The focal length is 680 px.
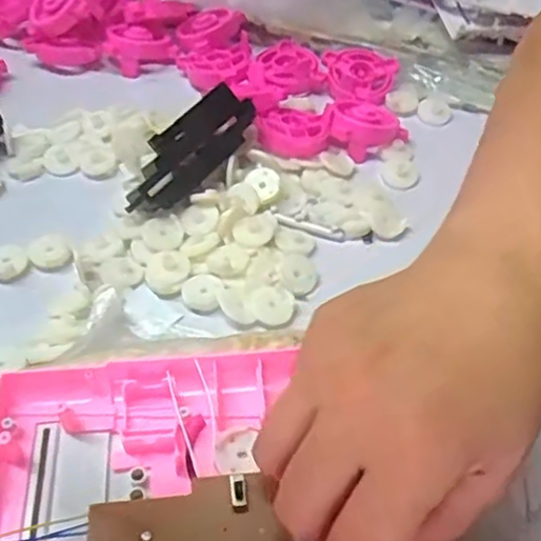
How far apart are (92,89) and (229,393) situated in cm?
29.6

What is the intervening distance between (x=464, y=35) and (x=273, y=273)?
250mm

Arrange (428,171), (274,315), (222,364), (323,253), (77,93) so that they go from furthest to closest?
1. (77,93)
2. (428,171)
3. (323,253)
4. (274,315)
5. (222,364)

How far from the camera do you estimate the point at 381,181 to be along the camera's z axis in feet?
1.433

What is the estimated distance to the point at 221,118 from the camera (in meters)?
0.419

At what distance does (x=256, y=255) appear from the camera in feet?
1.262

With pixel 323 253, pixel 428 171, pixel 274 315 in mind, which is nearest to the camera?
pixel 274 315

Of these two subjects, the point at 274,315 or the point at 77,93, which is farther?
the point at 77,93

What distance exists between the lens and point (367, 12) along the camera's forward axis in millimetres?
538

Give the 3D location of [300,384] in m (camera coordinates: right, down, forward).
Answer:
(0.011, 0.039, 0.232)

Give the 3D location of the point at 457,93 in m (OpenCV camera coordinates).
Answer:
(0.138, -0.130, 0.500)

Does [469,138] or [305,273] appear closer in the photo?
[305,273]

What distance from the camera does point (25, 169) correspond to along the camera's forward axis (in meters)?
0.441

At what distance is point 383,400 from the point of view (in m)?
0.200

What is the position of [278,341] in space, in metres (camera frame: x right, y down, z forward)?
(0.004, 0.032, 0.303)

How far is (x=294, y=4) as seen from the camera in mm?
520

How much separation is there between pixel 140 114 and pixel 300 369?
0.289 metres

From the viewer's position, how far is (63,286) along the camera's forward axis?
0.375m

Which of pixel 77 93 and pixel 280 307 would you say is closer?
pixel 280 307

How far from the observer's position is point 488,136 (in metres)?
0.291

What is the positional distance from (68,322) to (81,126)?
0.163 meters

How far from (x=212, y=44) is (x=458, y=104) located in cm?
18.7

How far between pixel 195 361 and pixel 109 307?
74 millimetres
